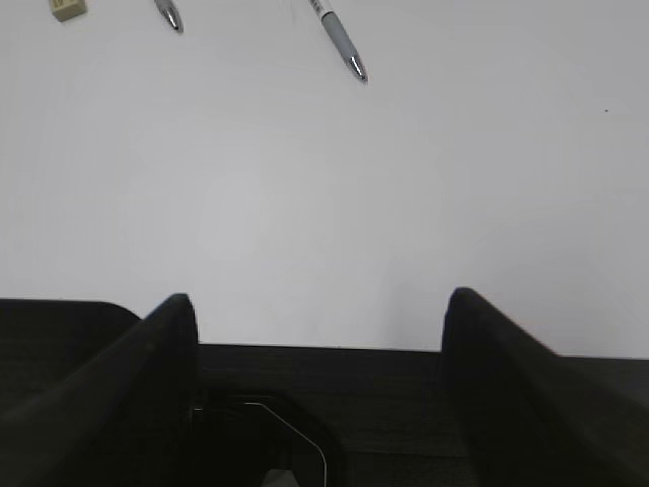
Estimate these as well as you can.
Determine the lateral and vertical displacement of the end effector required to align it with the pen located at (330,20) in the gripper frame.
The gripper should go 1.2 centimetres right and 5.8 centimetres up.
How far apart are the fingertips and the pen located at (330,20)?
Something like 28.4 centimetres.
